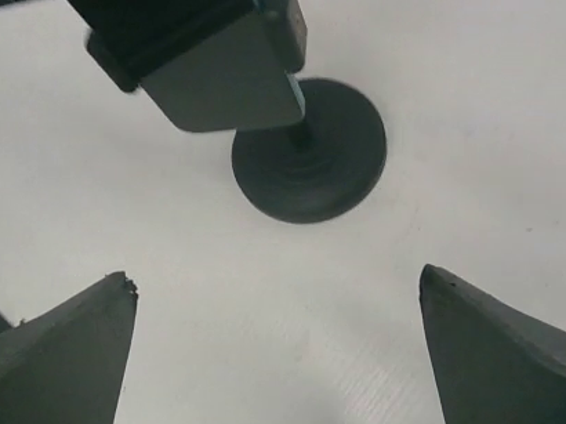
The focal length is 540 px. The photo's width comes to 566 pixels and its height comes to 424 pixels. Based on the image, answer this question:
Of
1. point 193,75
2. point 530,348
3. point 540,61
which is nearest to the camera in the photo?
point 530,348

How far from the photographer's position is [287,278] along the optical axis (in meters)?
0.362

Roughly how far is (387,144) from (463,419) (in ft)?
0.917

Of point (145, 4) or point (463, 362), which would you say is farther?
point (145, 4)

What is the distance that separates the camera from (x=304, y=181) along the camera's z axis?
0.365 m

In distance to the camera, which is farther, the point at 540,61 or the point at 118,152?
the point at 118,152

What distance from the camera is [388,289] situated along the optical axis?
343 millimetres

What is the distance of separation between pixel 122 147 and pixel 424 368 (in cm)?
28.5

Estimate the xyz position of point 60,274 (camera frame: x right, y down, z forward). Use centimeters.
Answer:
(-16.9, 4.7, 40.6)

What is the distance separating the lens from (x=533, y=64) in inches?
14.85

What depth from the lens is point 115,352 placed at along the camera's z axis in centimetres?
13.0

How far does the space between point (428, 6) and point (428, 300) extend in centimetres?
33.8

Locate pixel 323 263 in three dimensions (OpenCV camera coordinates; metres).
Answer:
(0.027, 0.034, 0.360)

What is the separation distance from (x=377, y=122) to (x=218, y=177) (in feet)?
0.403

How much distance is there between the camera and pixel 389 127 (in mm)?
386

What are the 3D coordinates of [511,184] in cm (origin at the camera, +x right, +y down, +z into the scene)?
(14.8, -1.8, 34.9)

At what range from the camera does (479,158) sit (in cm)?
36.1

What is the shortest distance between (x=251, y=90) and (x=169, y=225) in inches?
7.16

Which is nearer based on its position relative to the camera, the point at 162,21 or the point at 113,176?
the point at 162,21

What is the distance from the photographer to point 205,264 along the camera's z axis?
0.380 m

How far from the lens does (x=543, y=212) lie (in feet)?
1.109

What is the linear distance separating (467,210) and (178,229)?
20.2 cm

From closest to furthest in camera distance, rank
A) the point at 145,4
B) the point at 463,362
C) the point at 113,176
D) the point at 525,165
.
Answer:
the point at 463,362, the point at 145,4, the point at 525,165, the point at 113,176
